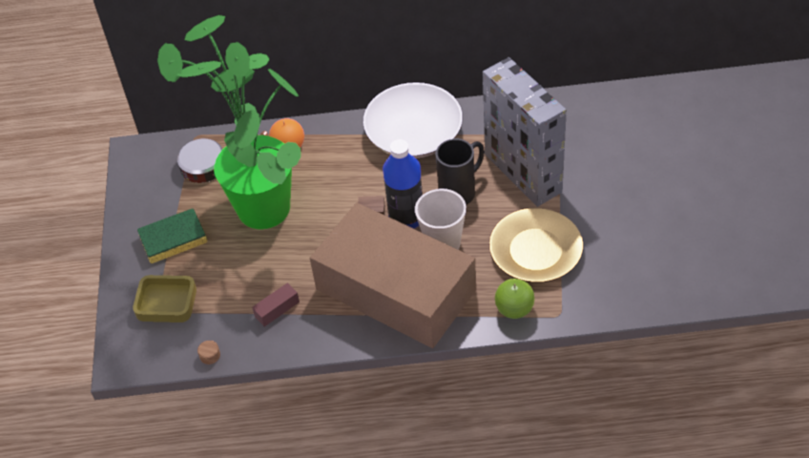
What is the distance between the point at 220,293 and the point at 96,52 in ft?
5.469

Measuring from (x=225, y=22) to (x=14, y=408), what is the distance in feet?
3.420

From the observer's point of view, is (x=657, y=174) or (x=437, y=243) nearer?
(x=437, y=243)

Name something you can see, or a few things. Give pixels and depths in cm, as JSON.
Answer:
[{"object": "cup", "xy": [442, 215], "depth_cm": 216.2}, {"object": "tray", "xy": [164, 299], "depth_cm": 213.8}]

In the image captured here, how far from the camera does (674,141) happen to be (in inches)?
90.03

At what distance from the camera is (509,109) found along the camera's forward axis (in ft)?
6.931

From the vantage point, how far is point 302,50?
2575 millimetres

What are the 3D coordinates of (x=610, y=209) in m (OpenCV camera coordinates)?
(0.359, -0.034, 2.199)

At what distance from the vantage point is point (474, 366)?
2854 mm

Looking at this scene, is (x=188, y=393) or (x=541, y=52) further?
(x=188, y=393)

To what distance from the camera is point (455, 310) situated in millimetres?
2061

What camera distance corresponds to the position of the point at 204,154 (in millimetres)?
2296

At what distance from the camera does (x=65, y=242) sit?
10.367 feet

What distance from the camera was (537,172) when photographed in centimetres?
214.1

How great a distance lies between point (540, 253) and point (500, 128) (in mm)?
228

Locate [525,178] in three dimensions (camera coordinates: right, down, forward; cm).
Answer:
(21.0, -8.7, 219.7)

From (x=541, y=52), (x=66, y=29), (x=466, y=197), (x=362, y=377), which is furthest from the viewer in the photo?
(x=66, y=29)

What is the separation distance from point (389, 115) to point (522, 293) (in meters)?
0.504
